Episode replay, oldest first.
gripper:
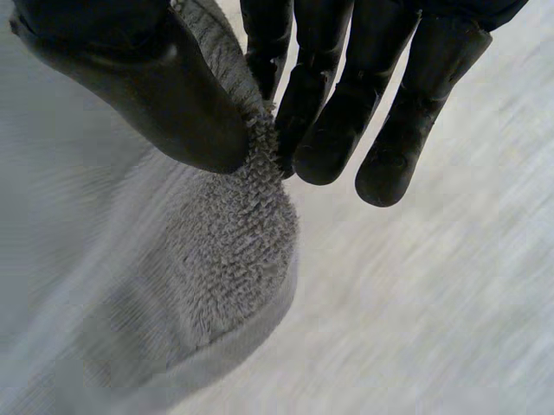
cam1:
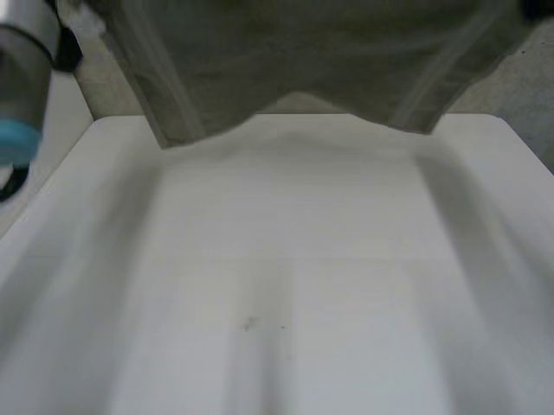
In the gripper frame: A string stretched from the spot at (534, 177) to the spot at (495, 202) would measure 78 mm.
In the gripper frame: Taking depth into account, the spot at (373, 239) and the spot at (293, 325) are 188 mm apart.
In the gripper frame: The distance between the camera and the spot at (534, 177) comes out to 560 mm.
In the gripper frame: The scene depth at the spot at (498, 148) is 569 mm.
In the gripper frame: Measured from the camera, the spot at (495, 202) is 556 mm away.
